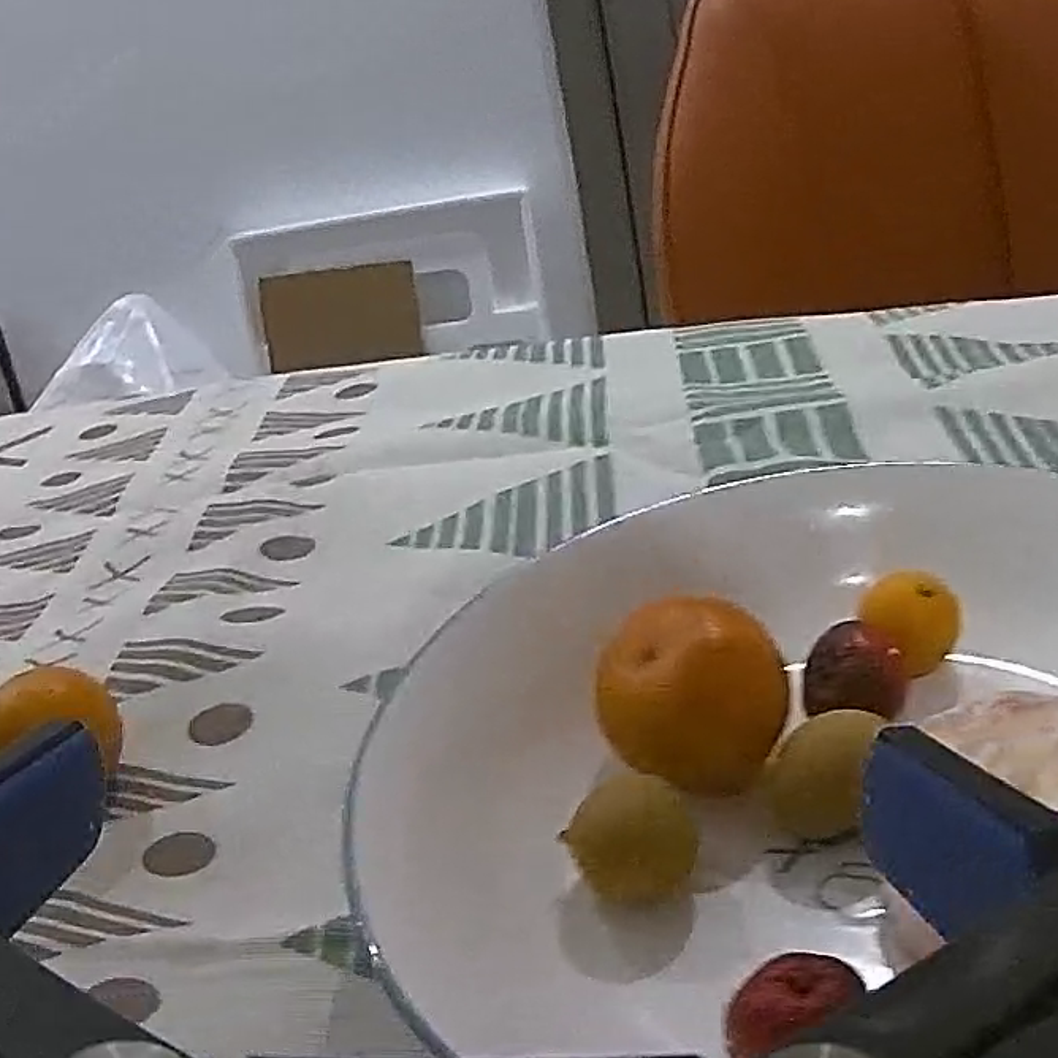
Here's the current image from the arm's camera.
(1) Which side of the small orange fruit at (692, 692) would you tap to send it toward the middle of the picture, right or left?
a. right
b. left
Solution: a.
(2) If you cut the photo in half but wanted to keep the small orange fruit at (692, 692), which half would you throw away, right or left?
a. right
b. left
Solution: b.
(3) Sorting the red fruit at (789, 993) and the small orange fruit at (692, 692) by pixel row counted from the top, smallest first, which ends up first in the list: the red fruit at (789, 993) or the small orange fruit at (692, 692)?
a. the red fruit
b. the small orange fruit
Solution: b.
(4) If you swept your gaze across the photo from one side edge to the other, which edge, right or left, should you start from to reach the red fruit at (789, 993) as early as possible?
a. right
b. left
Solution: a.
(5) In photo terms, if a rope tied to the red fruit at (789, 993) is pulled rightwards, does the red fruit at (789, 993) move toward the centre or away from the centre?
a. toward the centre
b. away from the centre
Solution: b.
